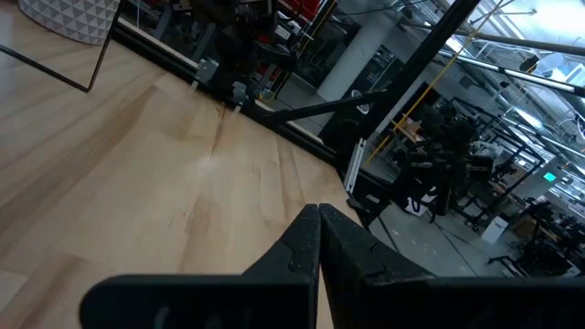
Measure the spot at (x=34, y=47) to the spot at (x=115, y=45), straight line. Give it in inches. approximately 8.0 inches
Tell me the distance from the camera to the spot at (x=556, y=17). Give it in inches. approximately 135.8 inches
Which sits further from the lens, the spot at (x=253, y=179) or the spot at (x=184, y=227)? the spot at (x=253, y=179)
